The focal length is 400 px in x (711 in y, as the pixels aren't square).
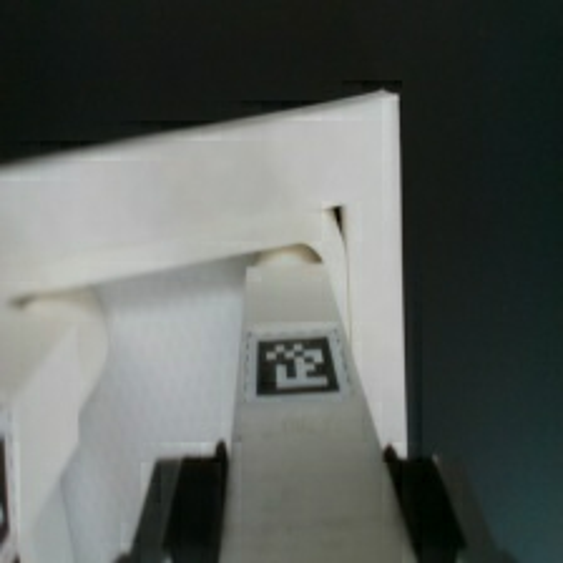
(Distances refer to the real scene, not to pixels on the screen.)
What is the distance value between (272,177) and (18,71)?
4.59 inches

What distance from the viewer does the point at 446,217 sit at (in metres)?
0.178

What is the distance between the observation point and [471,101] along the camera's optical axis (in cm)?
17.0

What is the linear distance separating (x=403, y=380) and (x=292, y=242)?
2.16 inches

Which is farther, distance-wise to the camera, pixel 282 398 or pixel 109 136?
pixel 109 136

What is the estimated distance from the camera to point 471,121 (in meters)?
0.171

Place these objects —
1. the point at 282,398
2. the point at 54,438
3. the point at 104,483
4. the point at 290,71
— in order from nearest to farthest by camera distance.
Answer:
1. the point at 282,398
2. the point at 54,438
3. the point at 290,71
4. the point at 104,483

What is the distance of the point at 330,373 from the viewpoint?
0.295ft

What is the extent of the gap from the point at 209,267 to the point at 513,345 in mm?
144

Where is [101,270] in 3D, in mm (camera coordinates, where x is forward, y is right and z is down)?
(156, -72, -2)

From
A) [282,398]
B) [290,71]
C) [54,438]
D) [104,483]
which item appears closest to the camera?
[282,398]

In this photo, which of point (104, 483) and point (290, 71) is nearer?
point (290, 71)

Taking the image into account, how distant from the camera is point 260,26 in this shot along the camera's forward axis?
167 millimetres

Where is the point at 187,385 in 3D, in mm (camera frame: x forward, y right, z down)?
(193, -48, 30)

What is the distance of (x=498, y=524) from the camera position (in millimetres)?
202

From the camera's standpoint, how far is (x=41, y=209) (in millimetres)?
153

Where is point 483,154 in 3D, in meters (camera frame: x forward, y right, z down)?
(0.173, 0.086, -0.030)

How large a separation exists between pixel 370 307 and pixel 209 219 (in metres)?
0.066

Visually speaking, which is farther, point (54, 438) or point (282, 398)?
point (54, 438)

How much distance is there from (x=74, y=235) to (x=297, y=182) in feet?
0.287

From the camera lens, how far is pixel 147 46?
0.169 metres

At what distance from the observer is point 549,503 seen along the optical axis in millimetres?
199

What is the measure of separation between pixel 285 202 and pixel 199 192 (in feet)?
0.107
